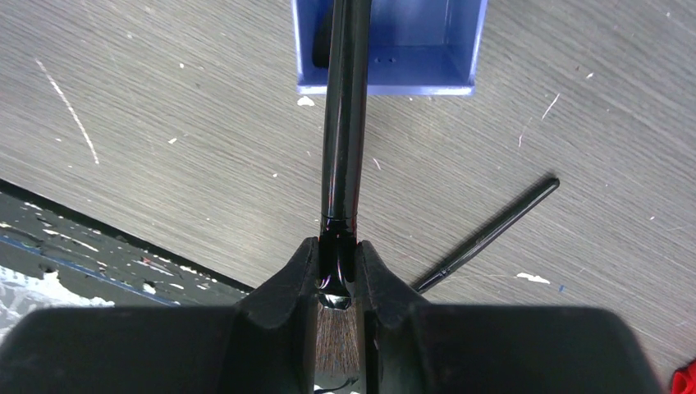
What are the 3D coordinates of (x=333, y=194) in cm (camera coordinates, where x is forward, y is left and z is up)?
(13.1, 0.4, 0.2)

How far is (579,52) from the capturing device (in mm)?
199

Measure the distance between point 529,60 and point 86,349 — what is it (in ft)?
0.776

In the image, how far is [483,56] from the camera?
8.09 inches

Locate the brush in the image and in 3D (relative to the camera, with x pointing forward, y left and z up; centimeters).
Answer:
[345,123], at (12.6, -0.1, 2.8)

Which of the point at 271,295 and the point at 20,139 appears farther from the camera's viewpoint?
the point at 20,139

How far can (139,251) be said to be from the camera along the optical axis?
1.081ft

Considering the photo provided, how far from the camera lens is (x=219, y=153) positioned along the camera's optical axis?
0.261 m

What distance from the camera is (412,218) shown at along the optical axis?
276 mm

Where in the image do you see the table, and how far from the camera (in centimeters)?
(180, 148), 26.2 centimeters

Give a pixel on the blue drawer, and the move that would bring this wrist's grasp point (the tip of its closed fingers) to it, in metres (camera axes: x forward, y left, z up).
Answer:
(428, 49), offset (0.047, -0.050, 0.102)

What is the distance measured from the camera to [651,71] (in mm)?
201

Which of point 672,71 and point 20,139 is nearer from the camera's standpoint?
point 672,71

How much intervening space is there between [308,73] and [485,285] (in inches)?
9.58

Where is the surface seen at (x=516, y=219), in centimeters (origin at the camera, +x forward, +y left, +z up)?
(25.8, -12.6, -1.3)

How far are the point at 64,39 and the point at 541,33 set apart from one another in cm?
29.1

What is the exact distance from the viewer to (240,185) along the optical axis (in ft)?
0.903

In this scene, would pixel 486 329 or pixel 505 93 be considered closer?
pixel 486 329

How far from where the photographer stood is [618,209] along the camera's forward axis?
25.2 centimetres

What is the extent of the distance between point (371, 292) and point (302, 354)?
0.076 ft
